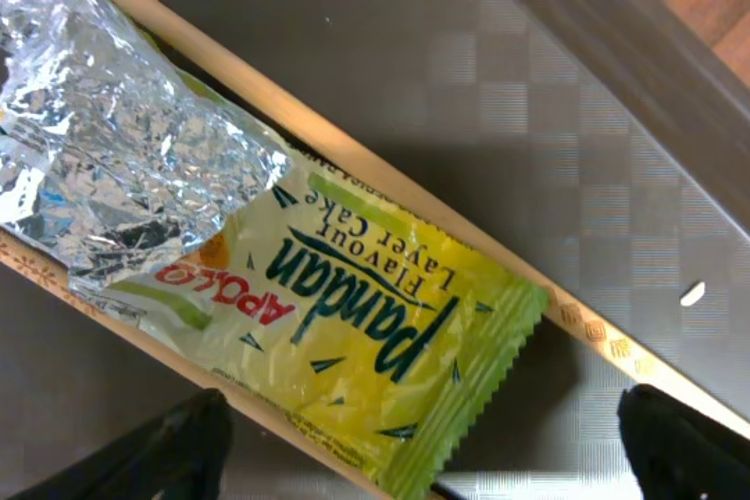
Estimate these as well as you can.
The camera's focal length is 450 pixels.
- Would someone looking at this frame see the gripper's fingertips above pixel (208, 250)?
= no
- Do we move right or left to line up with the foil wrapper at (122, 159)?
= left
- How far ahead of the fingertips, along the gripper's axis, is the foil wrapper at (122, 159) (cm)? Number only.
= 2.3
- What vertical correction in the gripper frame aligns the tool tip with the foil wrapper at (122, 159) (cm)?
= 4.8 up
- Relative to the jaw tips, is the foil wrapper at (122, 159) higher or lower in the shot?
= higher
